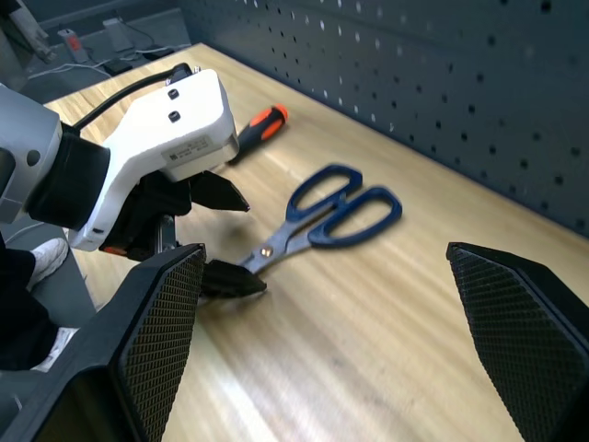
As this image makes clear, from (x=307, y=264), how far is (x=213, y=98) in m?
0.138

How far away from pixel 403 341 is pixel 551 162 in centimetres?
15.6

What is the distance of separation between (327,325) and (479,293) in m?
0.152

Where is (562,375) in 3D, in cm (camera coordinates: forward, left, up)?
(6.1, -4.6, -2.6)

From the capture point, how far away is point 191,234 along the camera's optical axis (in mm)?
306

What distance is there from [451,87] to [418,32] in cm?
4.8

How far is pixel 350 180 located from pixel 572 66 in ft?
0.531

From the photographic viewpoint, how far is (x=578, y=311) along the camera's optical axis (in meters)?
0.064

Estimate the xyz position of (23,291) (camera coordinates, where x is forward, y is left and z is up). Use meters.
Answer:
(0.916, 0.682, -0.181)

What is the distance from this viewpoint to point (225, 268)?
0.755 feet

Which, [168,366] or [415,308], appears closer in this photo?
[168,366]

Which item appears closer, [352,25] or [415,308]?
[415,308]

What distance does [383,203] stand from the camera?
0.296 metres

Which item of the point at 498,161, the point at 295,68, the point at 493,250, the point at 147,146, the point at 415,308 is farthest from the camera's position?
the point at 295,68

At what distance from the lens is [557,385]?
6.2 centimetres

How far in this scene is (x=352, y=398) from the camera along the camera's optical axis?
0.198m

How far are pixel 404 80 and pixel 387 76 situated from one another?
18 millimetres

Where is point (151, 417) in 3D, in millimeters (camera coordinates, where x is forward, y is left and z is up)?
(68, 26, -37)

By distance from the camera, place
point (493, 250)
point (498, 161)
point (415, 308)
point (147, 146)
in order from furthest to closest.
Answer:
1. point (498, 161)
2. point (415, 308)
3. point (147, 146)
4. point (493, 250)

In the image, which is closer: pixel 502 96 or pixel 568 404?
pixel 568 404

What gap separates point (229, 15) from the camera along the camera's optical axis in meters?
0.482

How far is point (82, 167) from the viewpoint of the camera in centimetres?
18.0

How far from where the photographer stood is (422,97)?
29.7 centimetres
